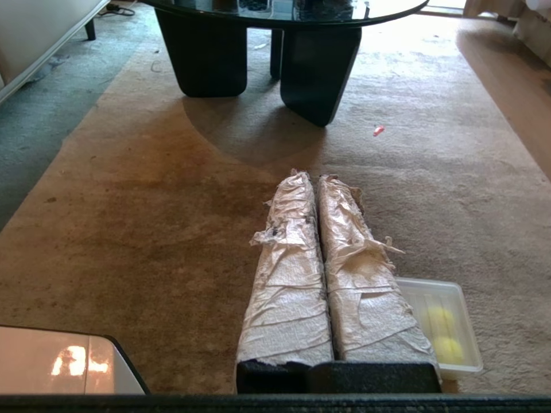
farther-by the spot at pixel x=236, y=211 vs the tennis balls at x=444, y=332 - 26.2cm.
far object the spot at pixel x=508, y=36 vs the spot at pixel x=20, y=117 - The spot at pixel x=508, y=36.
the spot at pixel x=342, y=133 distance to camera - 121.8cm.
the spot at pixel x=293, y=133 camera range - 120.3cm.
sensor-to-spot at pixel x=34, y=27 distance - 109.4cm.
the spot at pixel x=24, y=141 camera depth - 111.3cm.
